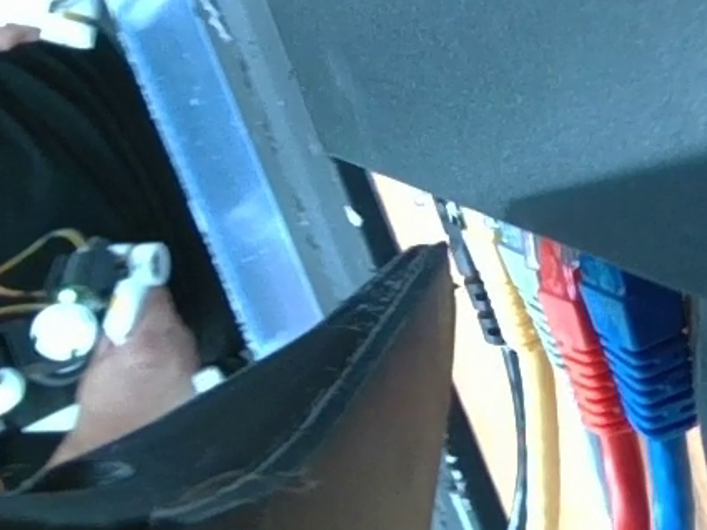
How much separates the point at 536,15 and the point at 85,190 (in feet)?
3.166

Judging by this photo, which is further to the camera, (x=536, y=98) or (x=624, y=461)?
(x=624, y=461)

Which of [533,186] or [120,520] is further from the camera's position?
[533,186]

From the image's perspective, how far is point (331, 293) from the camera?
425 mm

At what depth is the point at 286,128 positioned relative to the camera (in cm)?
38.8

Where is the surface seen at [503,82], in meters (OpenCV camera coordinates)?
(0.017, -0.021, 0.120)

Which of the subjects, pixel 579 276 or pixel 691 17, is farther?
pixel 579 276

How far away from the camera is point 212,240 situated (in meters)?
0.812

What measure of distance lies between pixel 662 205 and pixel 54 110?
996 millimetres

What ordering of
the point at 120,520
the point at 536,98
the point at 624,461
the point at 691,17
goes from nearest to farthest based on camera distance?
the point at 120,520 < the point at 691,17 < the point at 536,98 < the point at 624,461

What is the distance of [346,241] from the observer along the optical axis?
373 millimetres

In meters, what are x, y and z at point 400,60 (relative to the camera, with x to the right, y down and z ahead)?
(0.007, -0.029, 0.152)

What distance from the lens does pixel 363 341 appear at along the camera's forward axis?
0.110m

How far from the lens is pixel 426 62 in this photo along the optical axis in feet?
0.463

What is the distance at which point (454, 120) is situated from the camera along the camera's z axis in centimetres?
14.1

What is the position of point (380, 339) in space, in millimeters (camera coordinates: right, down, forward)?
(3, 7, 109)

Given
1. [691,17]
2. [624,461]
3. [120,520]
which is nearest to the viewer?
[120,520]

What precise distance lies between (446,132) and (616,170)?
0.046m

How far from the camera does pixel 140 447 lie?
3.48 inches

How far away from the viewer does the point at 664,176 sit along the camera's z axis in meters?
0.094

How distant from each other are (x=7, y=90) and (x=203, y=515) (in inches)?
40.56

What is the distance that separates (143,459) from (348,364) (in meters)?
0.025

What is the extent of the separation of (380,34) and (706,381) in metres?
0.067
